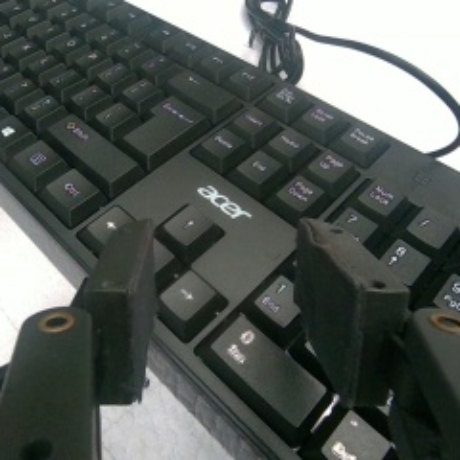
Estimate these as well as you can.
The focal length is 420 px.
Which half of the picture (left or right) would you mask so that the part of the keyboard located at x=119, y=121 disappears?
Left
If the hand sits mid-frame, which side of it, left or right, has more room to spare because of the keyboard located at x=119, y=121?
Right
